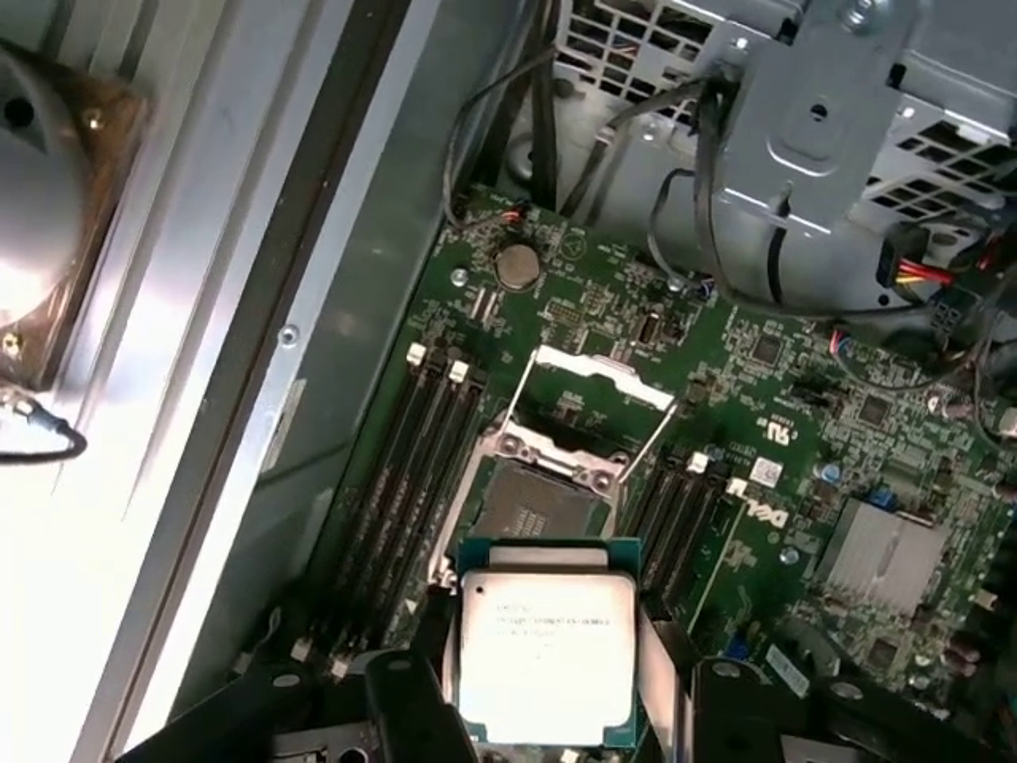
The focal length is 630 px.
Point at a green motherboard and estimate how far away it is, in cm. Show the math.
Pixel: (817, 517)
Endpoints: (371, 406), (977, 608)
Span in pixels = sqrt((977 - 371)**2 + (608 - 406)**2) = 639 px
True span ~ 30.8 cm
Distance from the camera = focal length * true span / span in pixels = 630 * 30.8 / 639 = 30.4 cm
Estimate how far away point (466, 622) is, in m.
0.148
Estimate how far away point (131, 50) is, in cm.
31.5
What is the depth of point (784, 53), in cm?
20.9
